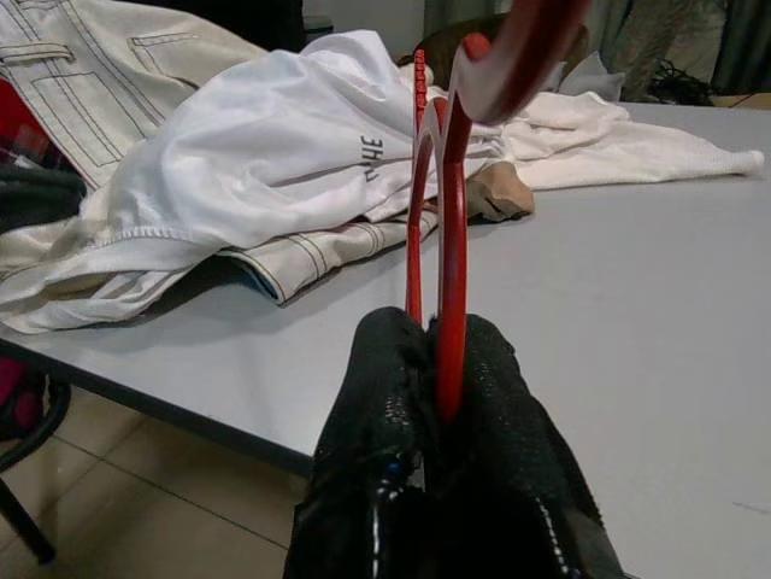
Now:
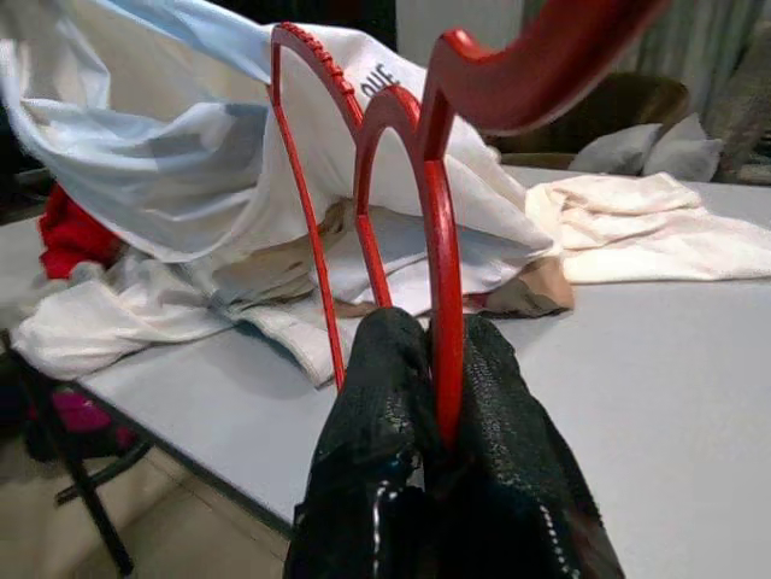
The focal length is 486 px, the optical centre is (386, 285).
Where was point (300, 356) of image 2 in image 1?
[259, 268]
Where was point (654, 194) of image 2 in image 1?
[586, 111]
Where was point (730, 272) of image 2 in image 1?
[673, 173]
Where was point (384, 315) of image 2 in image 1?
on the gripper
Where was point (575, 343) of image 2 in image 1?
[544, 243]
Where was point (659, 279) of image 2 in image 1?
[608, 183]
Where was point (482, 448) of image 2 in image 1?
on the gripper
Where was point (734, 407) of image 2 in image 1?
[706, 286]
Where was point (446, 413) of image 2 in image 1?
on the gripper
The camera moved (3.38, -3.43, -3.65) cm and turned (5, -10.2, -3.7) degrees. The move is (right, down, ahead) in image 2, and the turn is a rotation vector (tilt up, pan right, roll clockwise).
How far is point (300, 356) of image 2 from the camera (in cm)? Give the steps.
Same point in image 1: (259, 268)
Lens distortion: small
Without the rotation = (259, 268) rotated by (-5, 10.2, 3.7) degrees = (348, 305)
Shift in y = 305 − 356 = -51 px
Pixels from centre = 305 − 285 = 20 px
Depth = (focal length × move down − pixels from centre × move ahead) ÷ shift = (486 × (-3.43) − 20 × (-3.65)) ÷ (-51) = (-1666.98 − (-73)) ÷ (-51) = -1593.98 ÷ (-51) = 31.3 cm
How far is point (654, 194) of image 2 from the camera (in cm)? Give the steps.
Same point in image 1: (586, 111)
Lens distortion: small
Without the rotation = (586, 111) rotated by (-5, 10.2, 3.7) degrees = (700, 160)
Shift in x = 700 − 654 = 46 px
Pixels from centre = 700 − 386 = 314 px
Depth = (focal length × move right − pixels from centre × move ahead) ÷ shift = (486 × 3.38 − 314 × (-3.65)) ÷ 46 = (1642.68 − (-1146.1)) ÷ 46 = 2788.78 ÷ 46 = 60.6 cm
